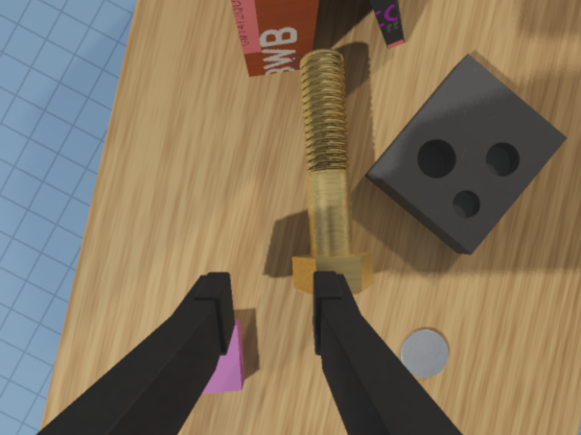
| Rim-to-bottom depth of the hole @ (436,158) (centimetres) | 1.1 cm |
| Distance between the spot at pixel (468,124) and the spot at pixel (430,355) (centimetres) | 11.2 cm |
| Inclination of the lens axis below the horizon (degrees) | 87 deg |
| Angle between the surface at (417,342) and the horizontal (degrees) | 0 deg |
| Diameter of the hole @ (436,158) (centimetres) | 1.8 cm |
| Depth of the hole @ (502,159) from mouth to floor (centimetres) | 0.6 cm |
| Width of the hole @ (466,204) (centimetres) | 1.3 cm |
